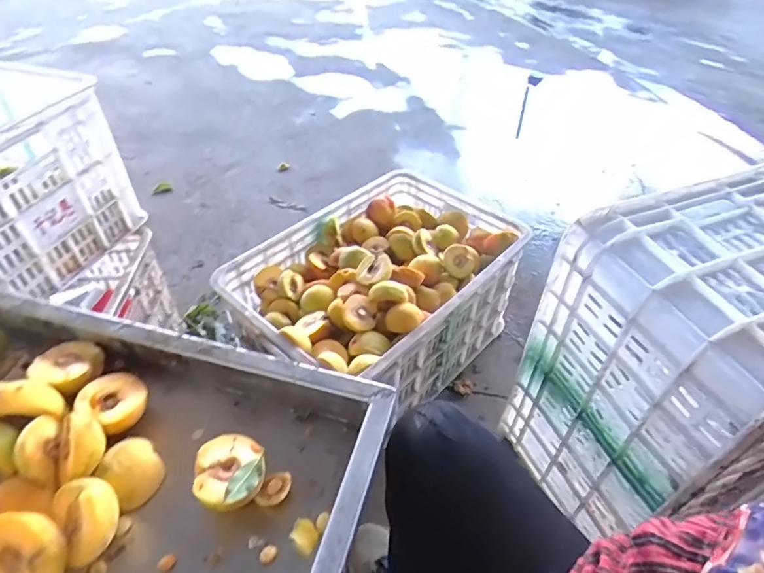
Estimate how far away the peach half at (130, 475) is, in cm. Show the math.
Endpoints: (110, 447), (149, 500)
Actual size ≈ 6.0 cm
Size in pixels = √((149 - 110)² + (500 - 447)²) = 66 px
Focal length ≈ 480 px
Distance = focal length × actual size / size in pixels = 480 × 6.0 / 66 = 43.6 cm
